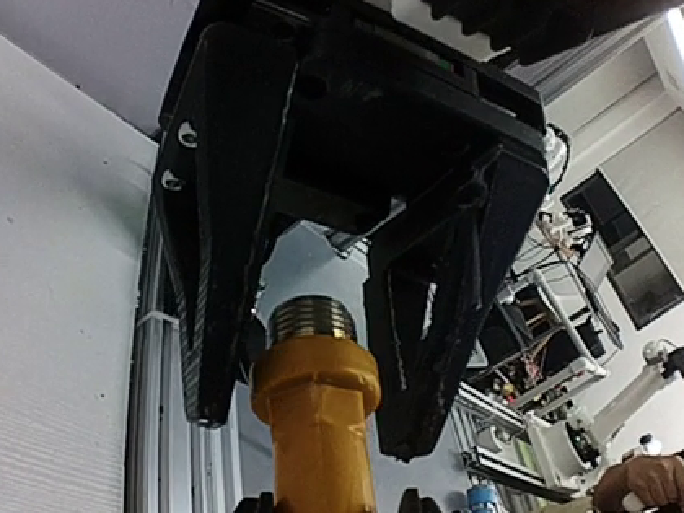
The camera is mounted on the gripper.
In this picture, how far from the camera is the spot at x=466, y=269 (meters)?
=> ~0.127 meters.
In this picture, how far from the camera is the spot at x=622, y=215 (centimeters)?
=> ~511.4 centimeters.
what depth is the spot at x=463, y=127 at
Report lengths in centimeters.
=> ~13.2 centimeters.
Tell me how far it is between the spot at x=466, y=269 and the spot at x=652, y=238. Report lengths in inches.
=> ~216.6 inches.
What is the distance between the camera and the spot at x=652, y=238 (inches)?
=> ~187.7 inches.
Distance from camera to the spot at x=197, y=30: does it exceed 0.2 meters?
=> Nope.
